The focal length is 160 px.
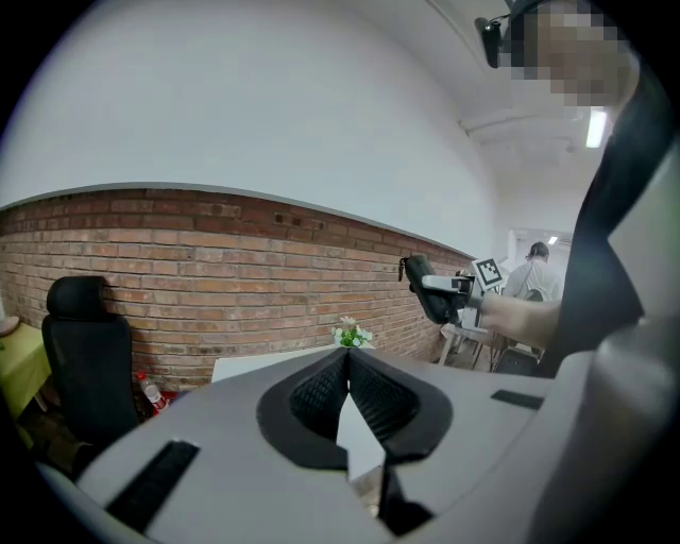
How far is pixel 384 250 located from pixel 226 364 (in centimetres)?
101.3

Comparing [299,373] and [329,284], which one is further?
[329,284]

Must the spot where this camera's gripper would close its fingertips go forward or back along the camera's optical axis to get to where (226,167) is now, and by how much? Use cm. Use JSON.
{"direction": "forward", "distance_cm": 27.7}

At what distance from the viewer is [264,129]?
0.41m

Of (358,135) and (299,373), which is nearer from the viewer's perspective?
(299,373)

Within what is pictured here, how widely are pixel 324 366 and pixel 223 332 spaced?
2.400 ft

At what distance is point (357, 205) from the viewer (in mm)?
653

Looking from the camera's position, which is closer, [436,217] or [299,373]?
[299,373]

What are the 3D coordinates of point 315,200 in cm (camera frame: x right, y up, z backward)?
(-9.7, 26.0, -55.6)

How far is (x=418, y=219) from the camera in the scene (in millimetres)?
880

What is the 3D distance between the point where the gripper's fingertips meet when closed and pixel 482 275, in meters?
0.32

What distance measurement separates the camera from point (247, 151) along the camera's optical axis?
406mm

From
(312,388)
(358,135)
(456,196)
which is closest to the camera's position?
(312,388)

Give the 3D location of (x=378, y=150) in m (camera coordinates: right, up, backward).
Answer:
(0.179, 0.585, -0.661)

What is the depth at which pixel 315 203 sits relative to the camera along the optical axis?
0.56 m

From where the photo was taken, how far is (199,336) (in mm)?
523

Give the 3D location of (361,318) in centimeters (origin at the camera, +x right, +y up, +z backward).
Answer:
(12.3, -28.9, -96.0)

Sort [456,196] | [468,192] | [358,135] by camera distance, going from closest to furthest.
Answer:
1. [358,135]
2. [456,196]
3. [468,192]

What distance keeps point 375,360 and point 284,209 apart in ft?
2.25

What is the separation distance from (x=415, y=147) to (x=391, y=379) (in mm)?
1178

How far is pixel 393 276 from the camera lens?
104.8 centimetres

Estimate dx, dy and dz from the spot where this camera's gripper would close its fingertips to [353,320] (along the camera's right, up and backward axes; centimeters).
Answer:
(5.2, -19.9, -69.3)

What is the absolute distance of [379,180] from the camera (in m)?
0.69

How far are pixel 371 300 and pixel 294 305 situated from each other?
47.3cm

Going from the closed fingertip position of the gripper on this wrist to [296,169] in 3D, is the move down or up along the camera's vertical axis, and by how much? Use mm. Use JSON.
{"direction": "up", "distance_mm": 413}

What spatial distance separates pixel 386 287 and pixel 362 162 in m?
0.74

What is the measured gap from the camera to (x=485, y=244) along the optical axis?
1.77 metres
